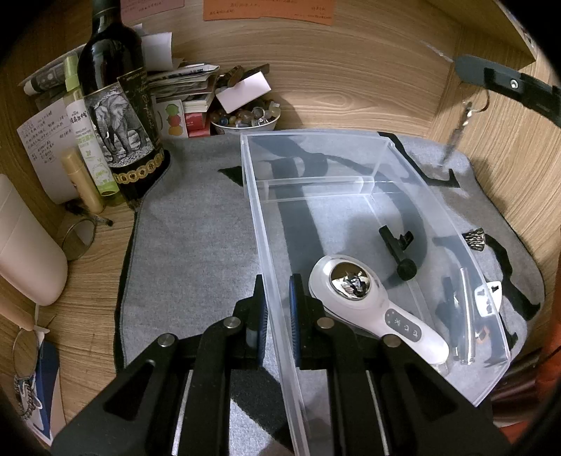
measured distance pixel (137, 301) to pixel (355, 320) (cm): 18
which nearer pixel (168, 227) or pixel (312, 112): pixel (168, 227)
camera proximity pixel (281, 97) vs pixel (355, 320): pixel (355, 320)
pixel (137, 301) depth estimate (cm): 15
